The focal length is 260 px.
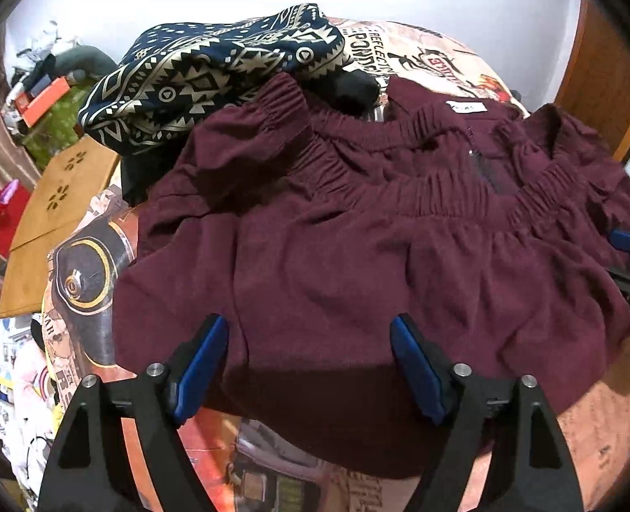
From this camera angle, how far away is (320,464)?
0.12 m

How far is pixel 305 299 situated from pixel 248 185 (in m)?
0.08

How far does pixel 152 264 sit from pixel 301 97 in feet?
0.43

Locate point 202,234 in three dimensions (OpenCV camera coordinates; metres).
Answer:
(-0.064, -0.012, 0.135)

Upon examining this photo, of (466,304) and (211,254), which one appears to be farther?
(211,254)

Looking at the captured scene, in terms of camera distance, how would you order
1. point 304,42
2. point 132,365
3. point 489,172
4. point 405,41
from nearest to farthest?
1. point 132,365
2. point 304,42
3. point 489,172
4. point 405,41

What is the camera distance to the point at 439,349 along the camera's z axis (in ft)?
0.26

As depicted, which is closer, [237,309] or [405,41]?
[237,309]

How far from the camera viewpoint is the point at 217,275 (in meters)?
0.12

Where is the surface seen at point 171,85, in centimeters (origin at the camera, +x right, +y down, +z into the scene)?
(-9.1, -10.8, 11.6)

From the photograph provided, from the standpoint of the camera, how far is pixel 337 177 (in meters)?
0.15

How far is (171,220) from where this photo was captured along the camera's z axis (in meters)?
0.14

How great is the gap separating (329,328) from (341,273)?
26 mm

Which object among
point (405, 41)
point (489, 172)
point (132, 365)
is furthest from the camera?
point (405, 41)

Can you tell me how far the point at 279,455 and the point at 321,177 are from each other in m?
0.18

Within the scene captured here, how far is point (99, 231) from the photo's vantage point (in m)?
0.17

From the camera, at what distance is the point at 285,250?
126mm

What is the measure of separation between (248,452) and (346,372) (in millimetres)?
105

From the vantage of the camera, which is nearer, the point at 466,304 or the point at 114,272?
the point at 466,304

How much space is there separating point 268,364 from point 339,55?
0.19 meters

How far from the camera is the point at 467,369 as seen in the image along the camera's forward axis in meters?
0.07

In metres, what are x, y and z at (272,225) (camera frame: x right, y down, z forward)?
(-0.023, -0.017, 0.137)

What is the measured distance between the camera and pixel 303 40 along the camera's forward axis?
0.409 feet
